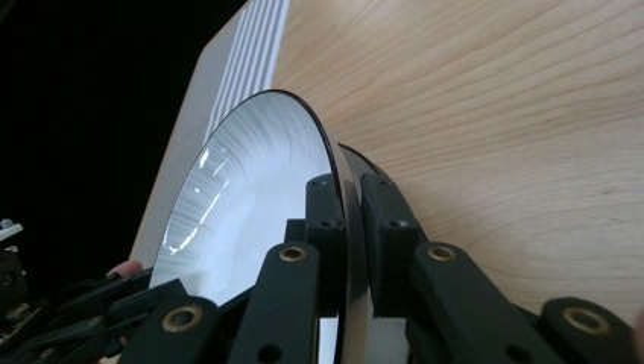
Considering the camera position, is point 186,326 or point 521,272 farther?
point 521,272

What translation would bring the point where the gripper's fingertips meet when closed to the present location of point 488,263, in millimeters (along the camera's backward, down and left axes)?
(-24, 27, -61)

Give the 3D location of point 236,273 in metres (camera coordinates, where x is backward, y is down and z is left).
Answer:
(-0.203, 0.057, 0.052)

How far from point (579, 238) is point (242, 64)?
0.439m

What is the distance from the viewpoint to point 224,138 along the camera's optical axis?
0.647 feet

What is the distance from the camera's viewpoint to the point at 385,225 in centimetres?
7.4

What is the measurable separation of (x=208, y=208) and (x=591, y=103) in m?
0.202

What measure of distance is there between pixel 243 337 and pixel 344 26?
29.7cm

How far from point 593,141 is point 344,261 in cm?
11.6

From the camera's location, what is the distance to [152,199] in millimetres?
539

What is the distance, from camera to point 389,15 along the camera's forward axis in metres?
0.251

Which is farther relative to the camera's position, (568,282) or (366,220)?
(568,282)

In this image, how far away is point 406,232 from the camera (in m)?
0.073

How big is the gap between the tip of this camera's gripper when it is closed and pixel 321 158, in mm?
45

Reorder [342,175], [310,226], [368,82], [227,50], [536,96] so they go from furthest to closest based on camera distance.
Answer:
1. [227,50]
2. [368,82]
3. [536,96]
4. [342,175]
5. [310,226]

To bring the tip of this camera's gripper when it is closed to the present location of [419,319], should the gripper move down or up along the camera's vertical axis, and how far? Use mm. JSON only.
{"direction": "down", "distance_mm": 23}

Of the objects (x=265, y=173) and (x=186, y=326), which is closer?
(x=186, y=326)

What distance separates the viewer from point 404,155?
0.190m

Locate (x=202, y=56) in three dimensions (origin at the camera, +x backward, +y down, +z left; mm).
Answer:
(-663, -252, 239)

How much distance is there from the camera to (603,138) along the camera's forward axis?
0.124 meters

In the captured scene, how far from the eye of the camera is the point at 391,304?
77 mm

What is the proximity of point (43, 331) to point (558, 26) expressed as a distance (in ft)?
1.063

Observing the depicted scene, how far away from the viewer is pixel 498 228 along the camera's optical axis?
0.456ft

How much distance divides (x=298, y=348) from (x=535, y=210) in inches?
4.87

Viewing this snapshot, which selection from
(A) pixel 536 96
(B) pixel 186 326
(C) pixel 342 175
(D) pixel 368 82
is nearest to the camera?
(B) pixel 186 326

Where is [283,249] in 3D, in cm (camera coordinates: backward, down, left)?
(-7.0, 1.4, 0.8)

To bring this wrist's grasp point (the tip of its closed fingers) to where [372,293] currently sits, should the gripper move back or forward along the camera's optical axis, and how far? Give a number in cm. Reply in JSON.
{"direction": "back", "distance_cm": 3.2}
